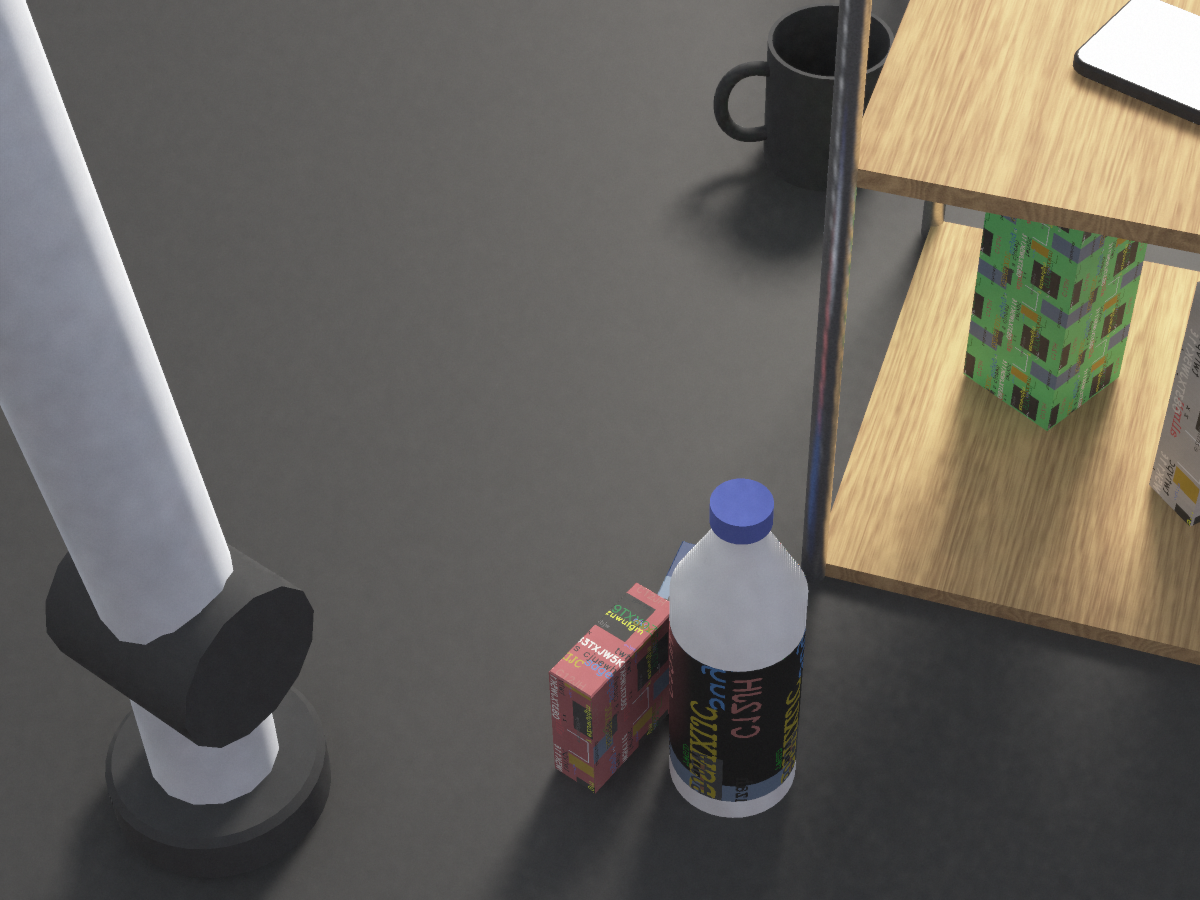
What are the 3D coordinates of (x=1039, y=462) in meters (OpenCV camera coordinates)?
(0.263, 0.007, 1.308)

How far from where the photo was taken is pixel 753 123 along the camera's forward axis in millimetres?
1551

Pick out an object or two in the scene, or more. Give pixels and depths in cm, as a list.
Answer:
- bottle (736, 659): 105.6 cm

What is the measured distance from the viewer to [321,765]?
1.15m

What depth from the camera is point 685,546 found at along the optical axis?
125.0cm

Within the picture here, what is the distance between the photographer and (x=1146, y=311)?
1395 millimetres

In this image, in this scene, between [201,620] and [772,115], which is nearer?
[201,620]

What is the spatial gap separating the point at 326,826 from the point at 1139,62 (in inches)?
22.53

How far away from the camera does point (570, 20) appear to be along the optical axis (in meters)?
1.64

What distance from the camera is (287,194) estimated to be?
1.51m

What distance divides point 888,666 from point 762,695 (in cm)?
16.3

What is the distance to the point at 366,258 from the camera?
57.60 inches

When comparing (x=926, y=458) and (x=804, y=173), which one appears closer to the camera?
(x=926, y=458)

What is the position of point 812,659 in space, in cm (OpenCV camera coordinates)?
(11.9, 11.7, 122.6)

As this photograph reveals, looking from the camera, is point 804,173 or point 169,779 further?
point 804,173

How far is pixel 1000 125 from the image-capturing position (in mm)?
1064

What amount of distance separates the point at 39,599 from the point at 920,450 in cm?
52.7

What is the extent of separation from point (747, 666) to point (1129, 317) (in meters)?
0.40
